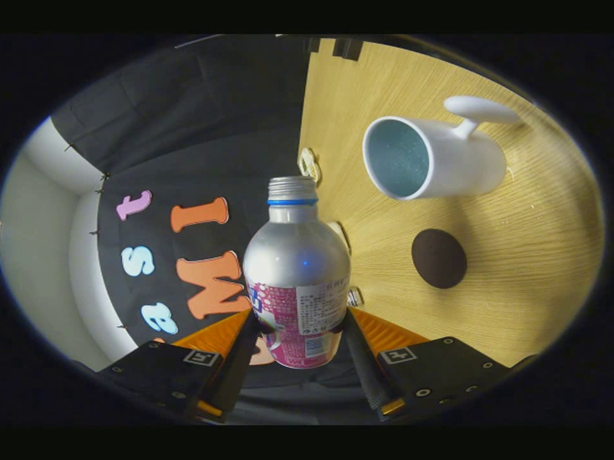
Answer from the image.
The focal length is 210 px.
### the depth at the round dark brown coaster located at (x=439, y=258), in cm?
16.9 cm

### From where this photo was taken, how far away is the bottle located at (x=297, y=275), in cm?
9.6 cm

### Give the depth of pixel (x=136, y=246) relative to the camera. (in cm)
60.4 cm

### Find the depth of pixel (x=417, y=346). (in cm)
6.9 cm

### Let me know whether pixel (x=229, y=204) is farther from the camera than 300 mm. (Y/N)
Y

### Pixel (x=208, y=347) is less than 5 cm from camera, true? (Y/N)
N

